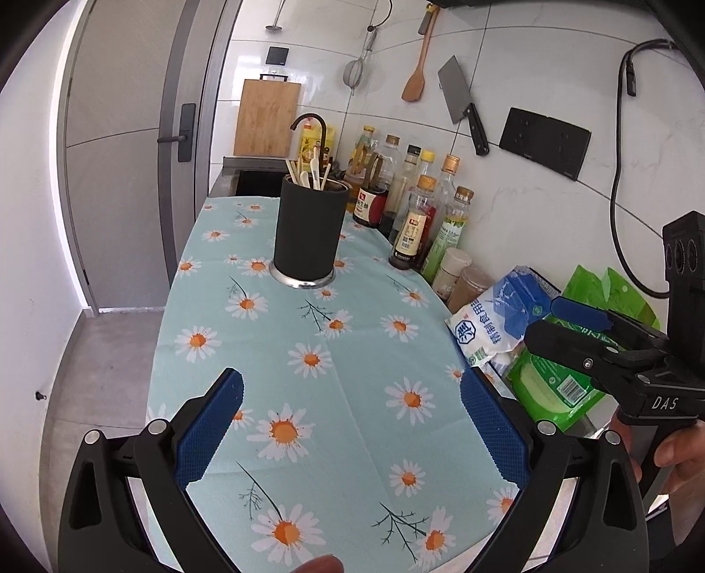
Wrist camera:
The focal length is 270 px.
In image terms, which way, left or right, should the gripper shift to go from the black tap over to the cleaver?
right
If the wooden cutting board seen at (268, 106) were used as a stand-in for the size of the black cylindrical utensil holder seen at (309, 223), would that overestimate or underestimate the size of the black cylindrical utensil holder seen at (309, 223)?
overestimate
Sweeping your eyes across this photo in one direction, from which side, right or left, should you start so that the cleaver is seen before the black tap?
right
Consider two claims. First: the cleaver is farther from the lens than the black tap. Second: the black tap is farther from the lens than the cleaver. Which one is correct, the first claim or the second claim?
the second claim
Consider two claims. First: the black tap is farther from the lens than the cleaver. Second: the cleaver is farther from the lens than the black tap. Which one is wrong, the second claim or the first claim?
the second claim
